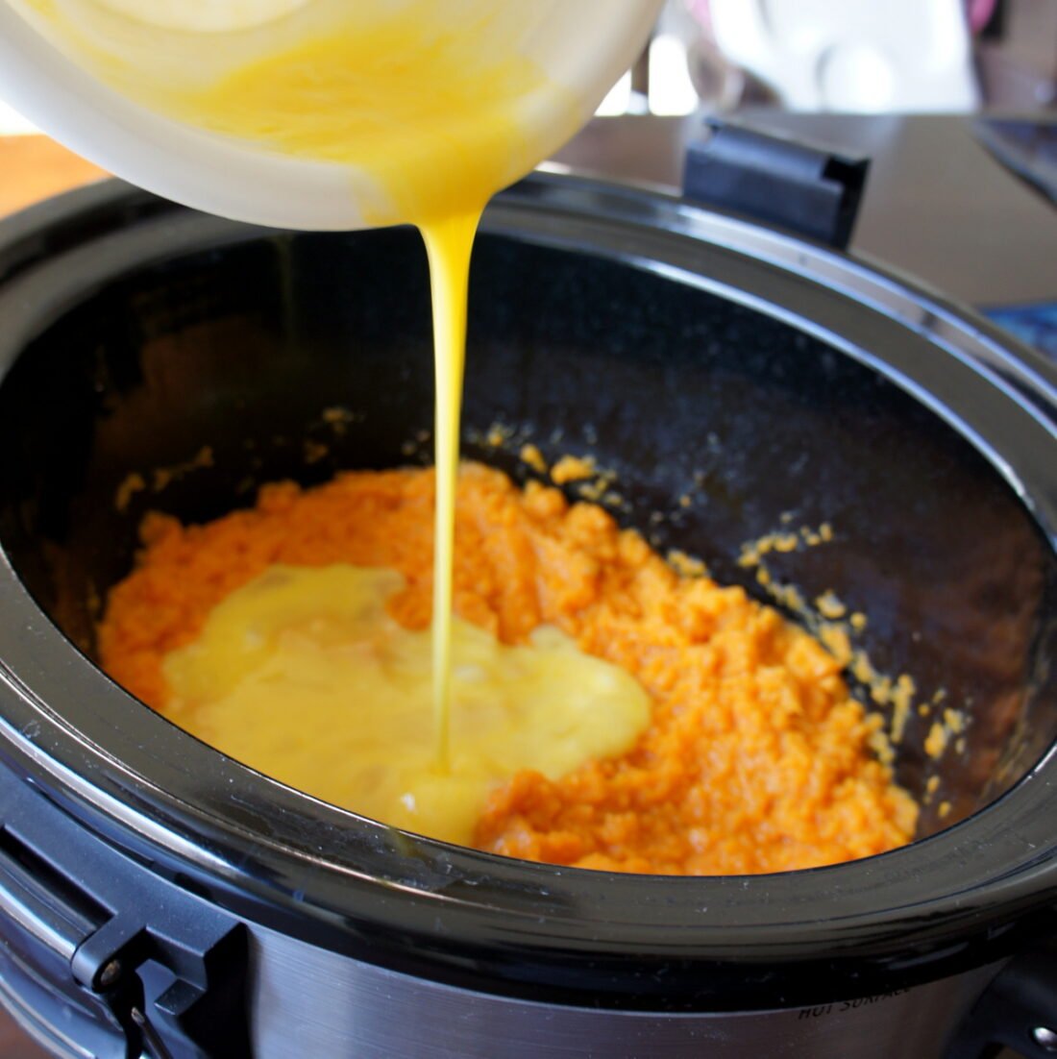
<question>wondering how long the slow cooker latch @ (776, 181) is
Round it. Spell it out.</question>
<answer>Five centimetres</answer>
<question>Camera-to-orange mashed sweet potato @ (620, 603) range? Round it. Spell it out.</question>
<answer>Fifty-three centimetres</answer>
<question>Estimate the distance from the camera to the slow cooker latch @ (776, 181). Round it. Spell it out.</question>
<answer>Fifty centimetres</answer>
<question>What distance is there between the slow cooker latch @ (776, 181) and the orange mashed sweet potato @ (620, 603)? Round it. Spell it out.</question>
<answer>Thirteen centimetres</answer>
